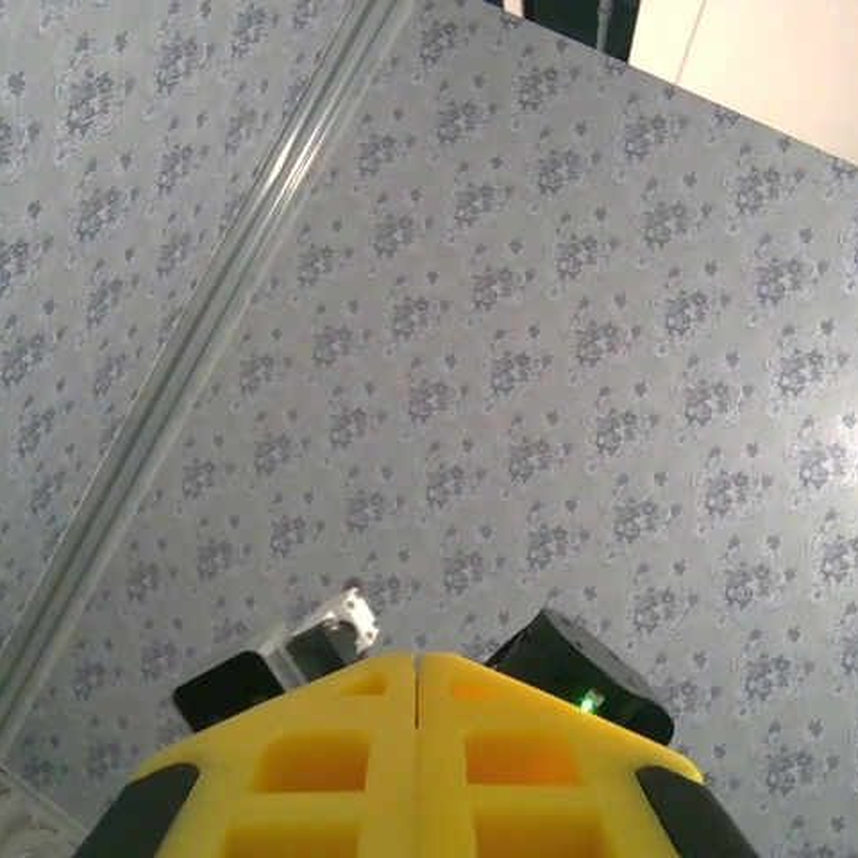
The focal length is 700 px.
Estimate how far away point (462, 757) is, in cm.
6.8
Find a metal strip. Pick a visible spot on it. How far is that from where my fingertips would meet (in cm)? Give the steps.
Where the fingertips would meet: pixel (415, 694), depth: about 9.3 cm
Metal strip: pixel (363, 40), depth: about 71.1 cm
Ahead = object depth - fingertip depth = 71.1 - 9.3 = 61.8 cm
Right of the fingertips: about -4.4 cm
Down from the fingertips: about -43.3 cm
Distance = sqrt(ahead^2 + right^2 + down^2) = sqrt(61.8^2 + (-4.4)^2 + (-43.3)^2) = 75.6 cm
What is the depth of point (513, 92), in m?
0.696
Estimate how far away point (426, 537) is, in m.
0.707
